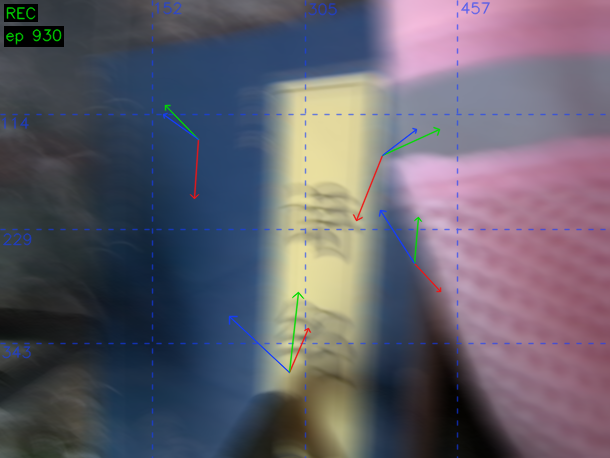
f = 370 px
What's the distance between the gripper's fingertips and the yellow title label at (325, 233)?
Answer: From the fingertips, the distance to the yellow title label at (325, 233) comes to 4.4 cm.
